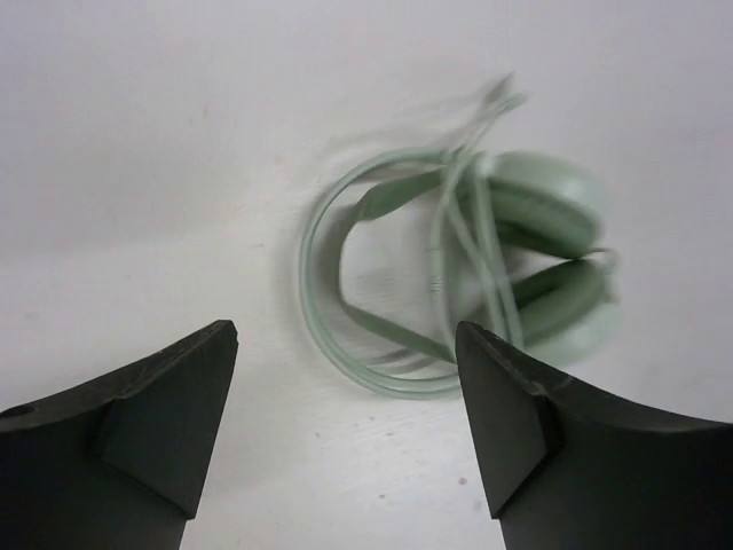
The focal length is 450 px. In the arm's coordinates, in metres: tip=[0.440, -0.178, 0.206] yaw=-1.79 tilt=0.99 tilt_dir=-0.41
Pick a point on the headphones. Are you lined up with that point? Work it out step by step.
Headphones: at (493, 246)
Where the gripper would land if lowered straight down: (288, 322)
Offset right in the image ≈ 0.134 m
Offset up in the image ≈ 0.052 m
Image right, in the arm's axes = (cos(yaw), sin(yaw)) = (cos(-1.79), sin(-1.79)) = (-0.217, -0.976)
Image up, in the arm's axes = (-sin(yaw), cos(yaw)) = (0.976, -0.217)
Move = offset right * image right + offset up * image up = 0.134 * (-0.217, -0.976) + 0.052 * (0.976, -0.217) = (0.022, -0.142) m
Target = tip + move = (0.440, -0.178) + (0.022, -0.142) = (0.462, -0.320) m
Length of the move = sqrt(0.022^2 + (-0.142)^2) = 0.144 m
Lined up (within 0.02 m)? 0.144 >= 0.02, so no
